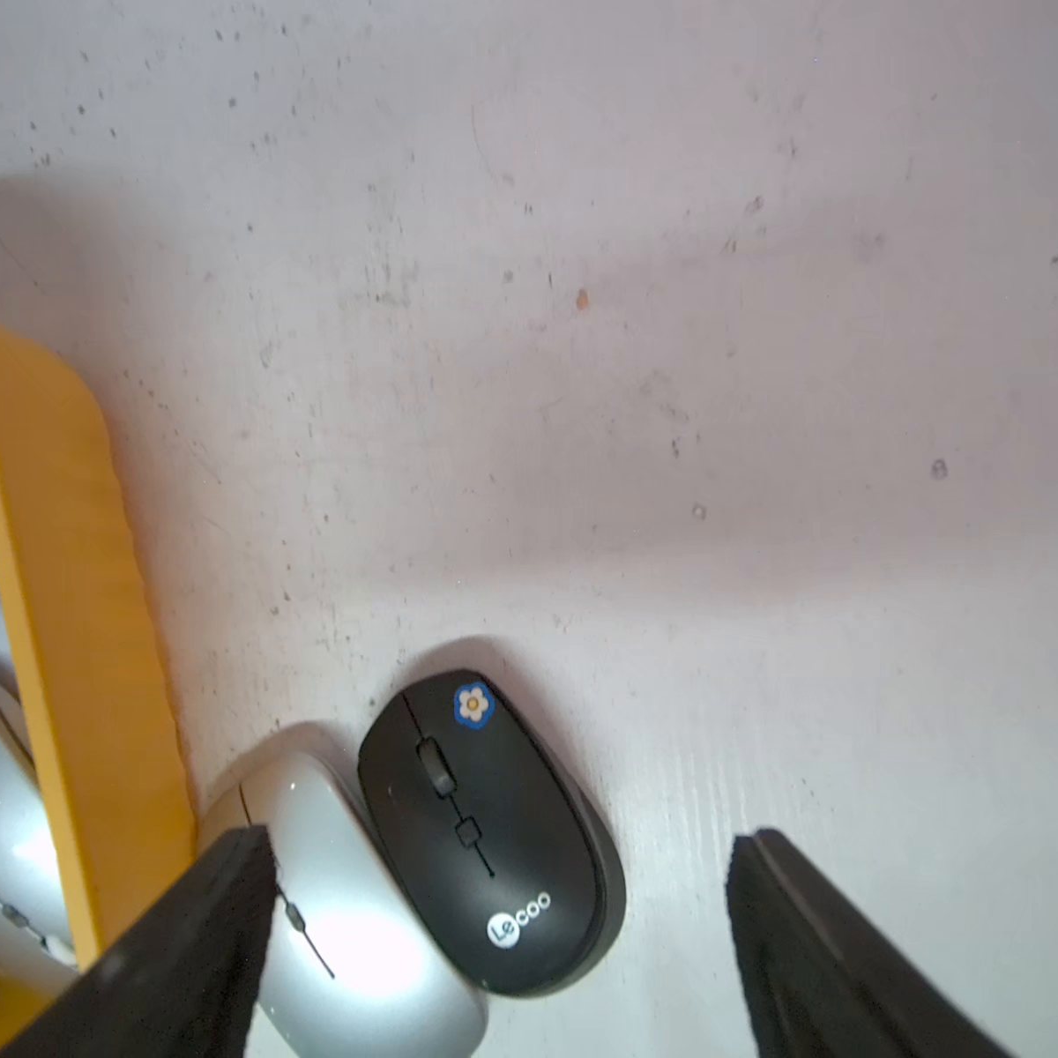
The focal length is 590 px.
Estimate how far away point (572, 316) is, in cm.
20.6
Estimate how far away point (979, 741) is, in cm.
19.6
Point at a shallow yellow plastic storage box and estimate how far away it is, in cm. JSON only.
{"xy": [92, 677], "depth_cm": 16.6}
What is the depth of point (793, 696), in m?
0.199
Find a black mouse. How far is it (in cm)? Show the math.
Position in the image: (491, 831)
Edges: (405, 891), (572, 779)
Apparent span = √((572 − 405)² + (891 − 779)²) = 201 px
Actual span ≈ 5.8 cm
Distance = focal length × actual span / apparent span = 590 × 5.8 / 201 = 17.0 cm
